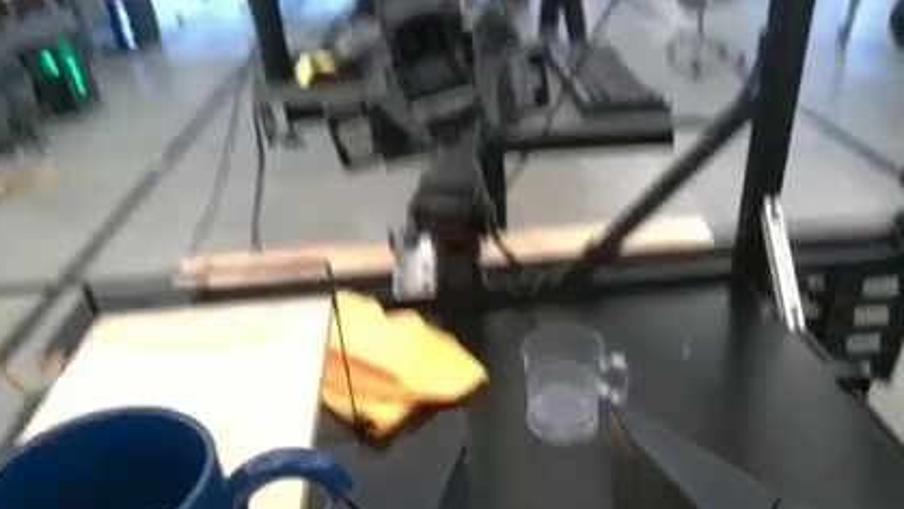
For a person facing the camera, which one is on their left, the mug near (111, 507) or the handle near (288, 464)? the handle
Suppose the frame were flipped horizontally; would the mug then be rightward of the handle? yes
